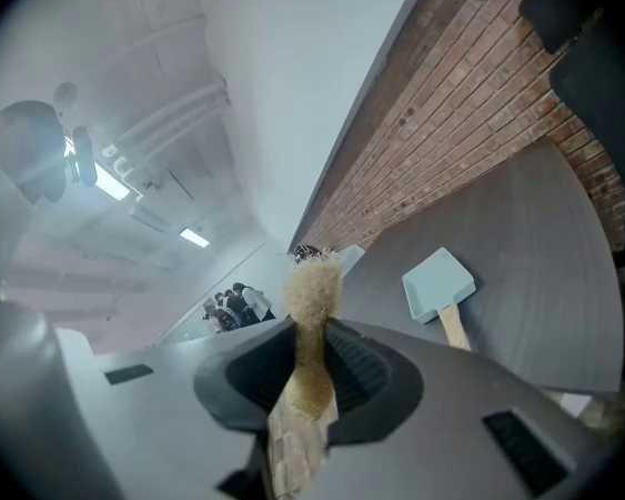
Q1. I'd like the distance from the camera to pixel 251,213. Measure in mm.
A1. 4119

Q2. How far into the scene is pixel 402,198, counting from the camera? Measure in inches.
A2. 38.3

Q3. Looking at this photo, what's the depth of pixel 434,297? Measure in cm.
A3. 37.7

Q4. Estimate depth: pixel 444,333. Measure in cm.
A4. 28.0

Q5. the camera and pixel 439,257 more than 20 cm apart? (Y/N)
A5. Y

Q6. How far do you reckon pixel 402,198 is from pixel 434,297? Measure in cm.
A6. 79.1

